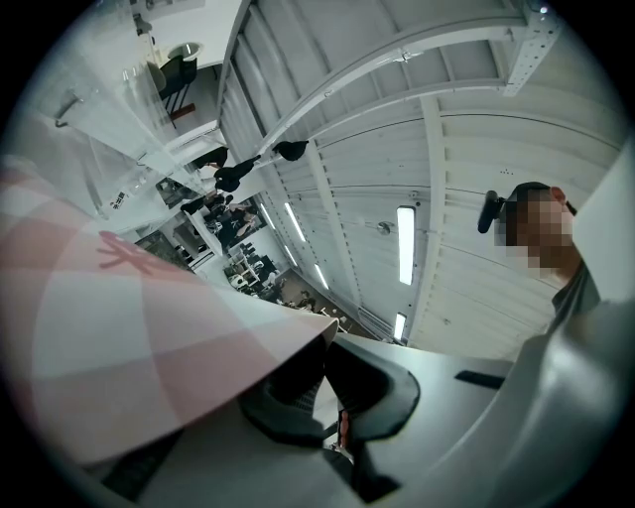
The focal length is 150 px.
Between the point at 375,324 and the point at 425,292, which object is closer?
the point at 425,292

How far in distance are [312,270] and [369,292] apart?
153.2 cm

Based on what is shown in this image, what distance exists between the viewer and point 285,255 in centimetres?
365.9

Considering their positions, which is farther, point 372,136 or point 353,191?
point 353,191

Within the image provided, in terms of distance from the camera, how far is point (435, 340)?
85.59 inches

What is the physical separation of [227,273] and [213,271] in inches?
13.86

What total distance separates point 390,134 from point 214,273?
423.8cm

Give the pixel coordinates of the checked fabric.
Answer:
(118, 336)

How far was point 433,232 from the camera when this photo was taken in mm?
1419

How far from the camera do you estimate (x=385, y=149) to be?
1.417 metres

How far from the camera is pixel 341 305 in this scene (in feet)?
11.768

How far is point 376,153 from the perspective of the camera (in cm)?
152.2

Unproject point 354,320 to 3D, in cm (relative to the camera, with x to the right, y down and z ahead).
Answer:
(91.5, 164.8, 355.1)

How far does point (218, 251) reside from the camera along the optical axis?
167.2 centimetres

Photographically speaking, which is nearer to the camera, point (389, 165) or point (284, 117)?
point (284, 117)

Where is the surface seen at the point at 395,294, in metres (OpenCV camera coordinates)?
(1.550, 0.776, 2.779)

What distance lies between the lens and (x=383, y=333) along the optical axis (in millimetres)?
3418

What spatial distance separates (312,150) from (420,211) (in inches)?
71.96
